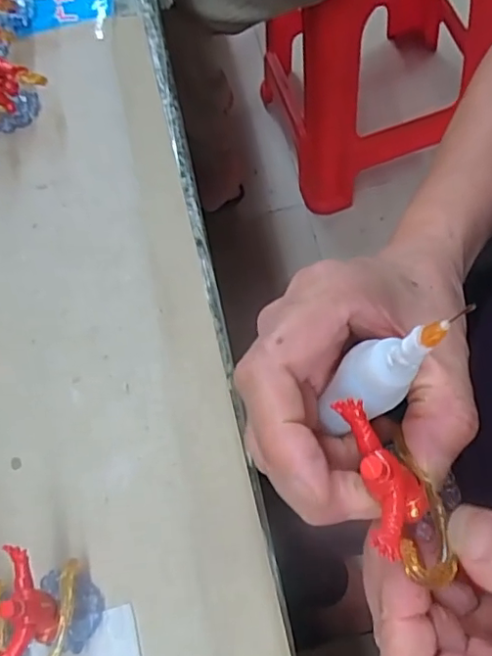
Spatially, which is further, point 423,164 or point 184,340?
point 423,164

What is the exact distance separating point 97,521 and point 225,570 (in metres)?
0.068

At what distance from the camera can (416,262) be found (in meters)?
0.229

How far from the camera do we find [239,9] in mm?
816

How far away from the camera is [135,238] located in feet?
1.144

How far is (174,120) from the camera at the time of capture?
1.283 feet

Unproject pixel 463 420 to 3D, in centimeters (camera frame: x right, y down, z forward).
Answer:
(7.1, 3.1, 18.0)

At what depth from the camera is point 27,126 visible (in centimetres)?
39.4

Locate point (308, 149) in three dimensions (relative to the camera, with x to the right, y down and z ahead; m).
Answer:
(0.118, -0.326, 1.105)

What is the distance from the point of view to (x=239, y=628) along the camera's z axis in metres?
0.250

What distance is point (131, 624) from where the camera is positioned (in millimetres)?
252

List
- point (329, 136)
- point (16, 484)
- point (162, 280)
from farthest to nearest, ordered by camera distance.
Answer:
point (329, 136)
point (162, 280)
point (16, 484)

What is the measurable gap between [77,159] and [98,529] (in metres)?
0.230

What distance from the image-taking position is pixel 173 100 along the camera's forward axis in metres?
0.402

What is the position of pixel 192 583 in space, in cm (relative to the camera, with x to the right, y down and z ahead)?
(-2.6, 12.1, 25.9)

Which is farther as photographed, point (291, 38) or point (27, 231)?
point (291, 38)

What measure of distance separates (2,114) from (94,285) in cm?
14.4

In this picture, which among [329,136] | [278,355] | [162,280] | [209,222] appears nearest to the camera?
[278,355]

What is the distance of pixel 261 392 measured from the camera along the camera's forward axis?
0.551 ft

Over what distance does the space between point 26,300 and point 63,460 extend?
0.323 ft

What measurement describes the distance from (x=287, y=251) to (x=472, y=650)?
1.037 metres

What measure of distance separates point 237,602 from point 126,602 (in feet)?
0.170

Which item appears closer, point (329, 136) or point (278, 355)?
point (278, 355)
